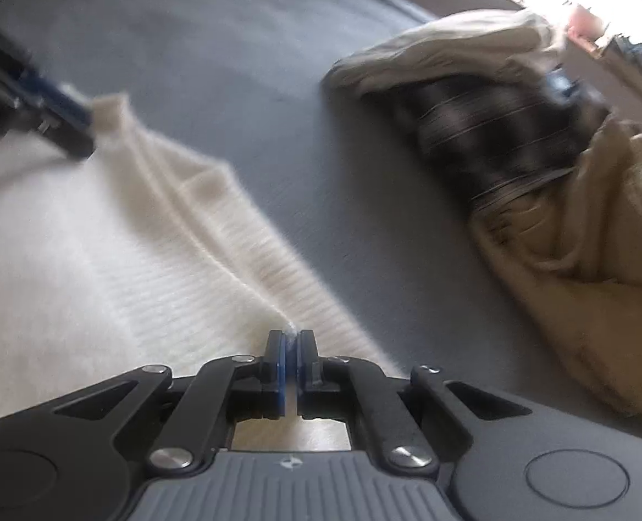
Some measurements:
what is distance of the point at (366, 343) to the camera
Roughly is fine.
Seen from the camera, the point at (366, 343) lies at a depth of 20 centimeters.

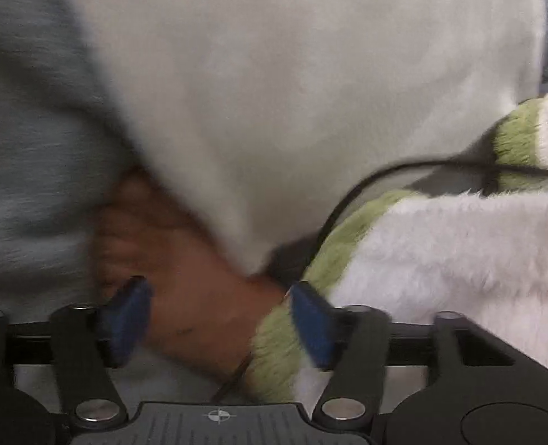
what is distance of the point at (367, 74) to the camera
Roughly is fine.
Seen from the camera, the point at (367, 74) lies at a depth of 24 centimeters.

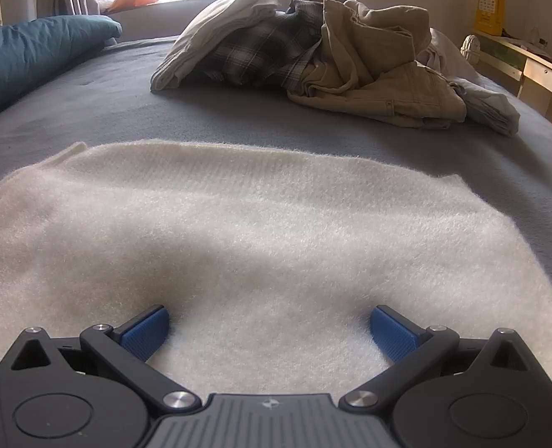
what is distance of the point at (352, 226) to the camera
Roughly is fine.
Seen from the camera, the point at (352, 226) lies at a depth of 19 centimeters.

